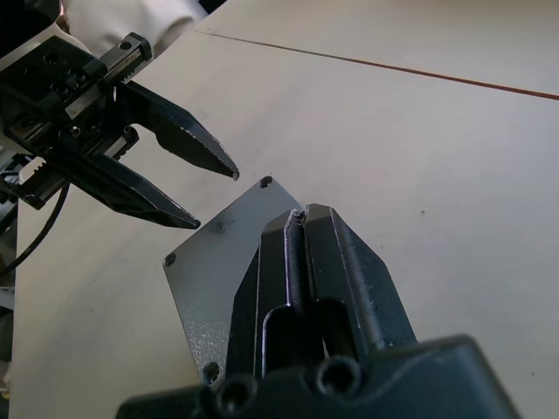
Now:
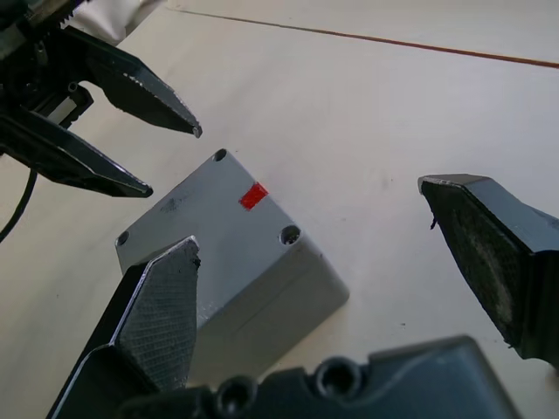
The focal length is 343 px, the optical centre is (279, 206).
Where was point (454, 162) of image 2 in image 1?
[472, 206]
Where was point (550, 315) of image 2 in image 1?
out of view
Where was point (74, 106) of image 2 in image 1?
[125, 143]
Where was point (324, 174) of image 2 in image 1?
[347, 210]
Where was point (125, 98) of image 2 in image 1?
[170, 139]
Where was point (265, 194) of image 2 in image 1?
moved
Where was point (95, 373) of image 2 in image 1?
on the gripper
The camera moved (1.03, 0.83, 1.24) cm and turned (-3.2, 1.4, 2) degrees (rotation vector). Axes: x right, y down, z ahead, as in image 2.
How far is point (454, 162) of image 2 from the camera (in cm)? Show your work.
Same point in image 1: (472, 206)
Lens distortion: small
With the camera's turn undone = (472, 206) rotated by (3.2, -1.4, -2) degrees = (461, 180)
Parallax in y = 180 - 162 = 18 px
Pixels from centre = 180 - 206 = -26 px
Depth = (focal length * move down - pixels from centre * move ahead) / parallax = (343 * 0.83 - (-26) * 1.24) / 18 = (284.69 - (-32.24)) / 18 = 316.93 / 18 = 17.6 cm
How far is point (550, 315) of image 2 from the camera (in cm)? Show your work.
Same point in image 1: out of view, so can't triangulate
Depth by eye ~ 6.1 cm
